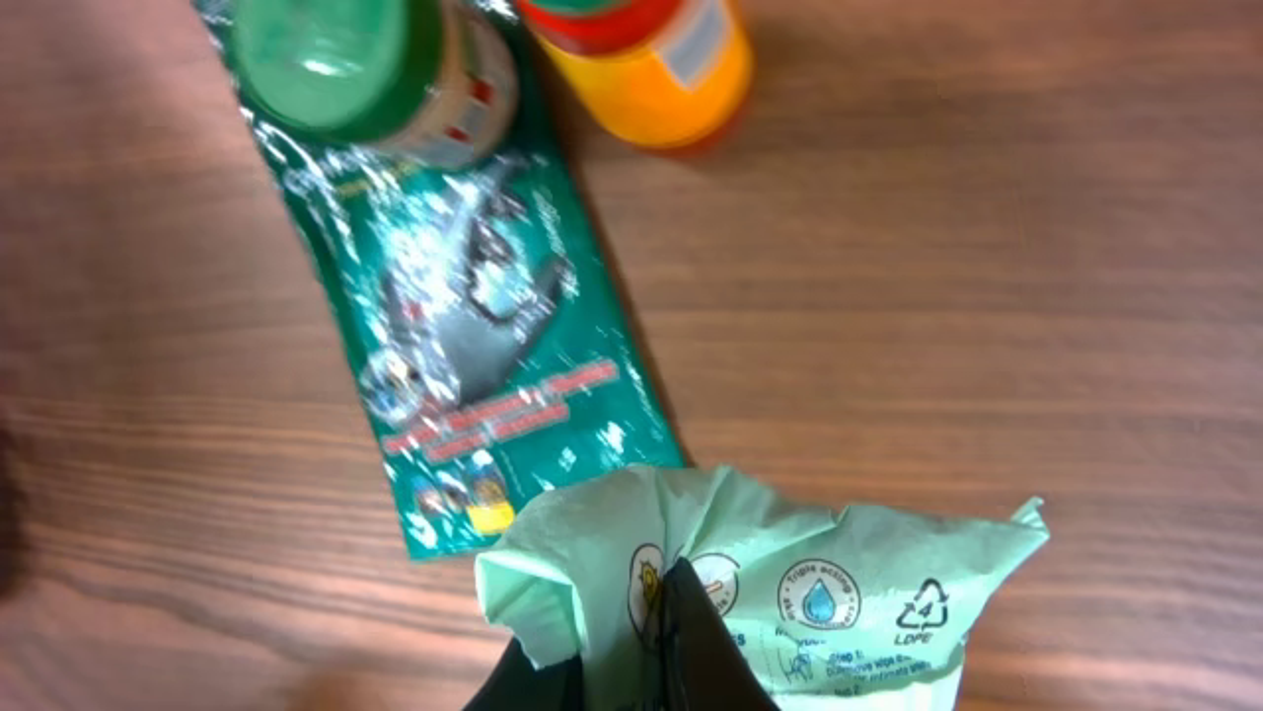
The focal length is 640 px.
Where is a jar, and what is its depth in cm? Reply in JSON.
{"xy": [383, 76], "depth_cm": 19.5}
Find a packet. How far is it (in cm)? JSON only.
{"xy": [510, 405], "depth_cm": 28.0}
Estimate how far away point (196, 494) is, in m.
0.353
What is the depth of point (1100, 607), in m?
0.253
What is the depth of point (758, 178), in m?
0.261
